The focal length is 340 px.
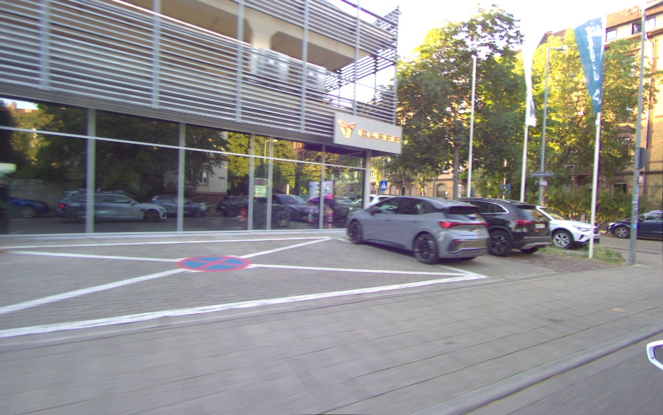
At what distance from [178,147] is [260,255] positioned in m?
4.34

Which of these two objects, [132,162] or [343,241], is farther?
[132,162]

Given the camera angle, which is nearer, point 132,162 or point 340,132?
point 340,132

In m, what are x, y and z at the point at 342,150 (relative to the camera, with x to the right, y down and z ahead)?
(0.36, -2.38, 14.11)

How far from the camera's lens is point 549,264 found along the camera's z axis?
8.46m

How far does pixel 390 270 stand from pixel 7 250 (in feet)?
24.1

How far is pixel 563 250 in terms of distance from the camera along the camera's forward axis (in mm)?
11329

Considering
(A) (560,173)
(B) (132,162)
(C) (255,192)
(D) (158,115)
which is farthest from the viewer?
(A) (560,173)

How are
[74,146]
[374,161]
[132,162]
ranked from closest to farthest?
[74,146], [132,162], [374,161]

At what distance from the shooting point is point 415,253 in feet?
27.2

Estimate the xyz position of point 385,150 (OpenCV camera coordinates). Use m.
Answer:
(2.09, -2.28, 13.69)

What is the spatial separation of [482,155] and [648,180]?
21916mm

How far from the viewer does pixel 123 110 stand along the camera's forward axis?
881 cm

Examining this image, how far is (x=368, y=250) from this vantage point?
9100mm

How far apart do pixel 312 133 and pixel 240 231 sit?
416cm

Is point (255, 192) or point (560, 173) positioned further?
point (560, 173)

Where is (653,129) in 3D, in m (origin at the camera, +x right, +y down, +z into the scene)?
(26.14, -6.30, 27.78)

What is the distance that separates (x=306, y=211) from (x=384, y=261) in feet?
22.5

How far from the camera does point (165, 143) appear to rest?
9.38 m

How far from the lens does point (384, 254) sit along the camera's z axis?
8.61 m

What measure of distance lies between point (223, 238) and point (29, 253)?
406 cm

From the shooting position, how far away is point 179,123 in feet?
31.5

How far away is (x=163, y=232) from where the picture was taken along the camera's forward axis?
949 cm
